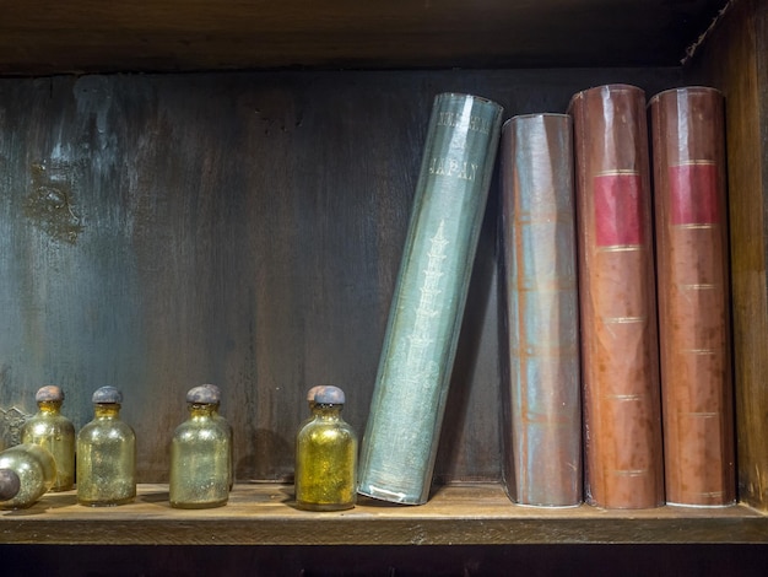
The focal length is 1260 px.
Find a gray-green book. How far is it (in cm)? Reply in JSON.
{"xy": [428, 300], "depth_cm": 76.1}
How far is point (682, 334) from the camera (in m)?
0.743
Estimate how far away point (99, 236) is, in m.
0.870
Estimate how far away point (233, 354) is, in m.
0.861
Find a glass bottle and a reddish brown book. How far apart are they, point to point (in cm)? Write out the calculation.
Glass bottle: pixel (326, 457), depth ≈ 74.6 cm
Reddish brown book: pixel (617, 298), depth ≈ 74.4 cm
Gap across the image ≈ 19.6 cm
Depth gap = 74.6 − 74.4 = 0.2 cm
Total distance = √(gap across the image² + depth gap²) = √(19.6² + 0.2²) = 19.6 cm
